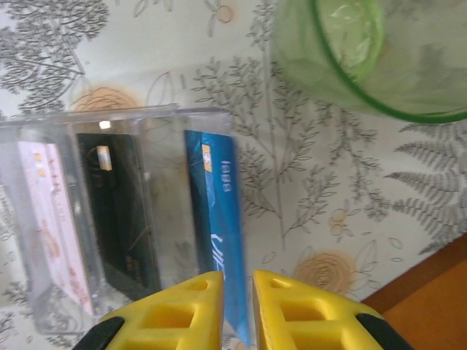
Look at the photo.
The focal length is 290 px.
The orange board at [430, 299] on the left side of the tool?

nope

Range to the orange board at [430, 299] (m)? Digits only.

0.194

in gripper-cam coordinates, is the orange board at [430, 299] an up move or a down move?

down

